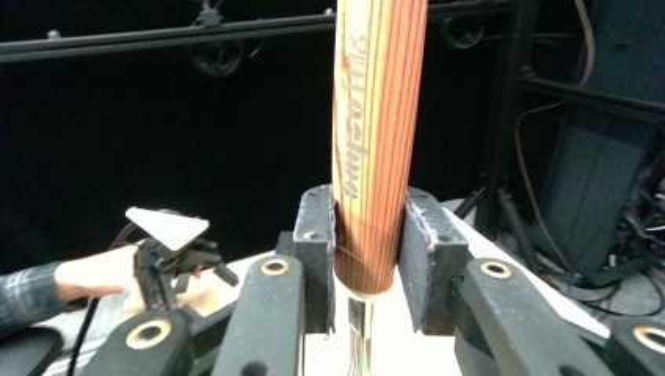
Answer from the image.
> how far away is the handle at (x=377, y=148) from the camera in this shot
8 cm or so.
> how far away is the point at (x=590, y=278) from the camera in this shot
127 cm or so.
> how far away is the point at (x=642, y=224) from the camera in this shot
127 cm or so.
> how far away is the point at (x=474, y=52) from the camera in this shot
125 cm or so.
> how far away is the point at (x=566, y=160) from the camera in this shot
122 cm or so.
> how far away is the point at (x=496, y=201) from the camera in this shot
145 cm or so.
